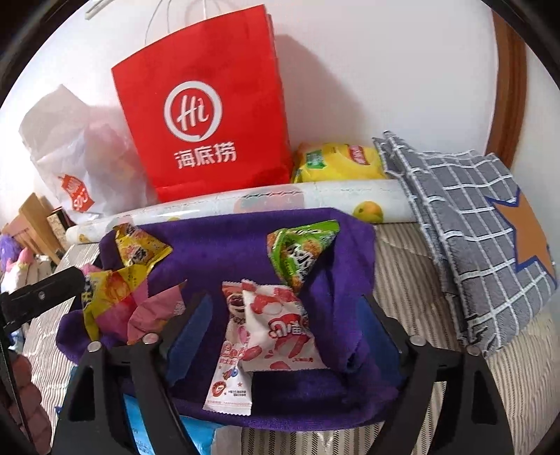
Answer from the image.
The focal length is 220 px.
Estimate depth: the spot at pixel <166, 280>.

roughly 8.8 in

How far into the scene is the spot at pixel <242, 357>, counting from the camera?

roughly 4.8 in

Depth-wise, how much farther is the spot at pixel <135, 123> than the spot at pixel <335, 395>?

roughly 4.2 in

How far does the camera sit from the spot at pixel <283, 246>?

roughly 7.1 in

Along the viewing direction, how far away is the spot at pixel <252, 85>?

roughly 7.5 in

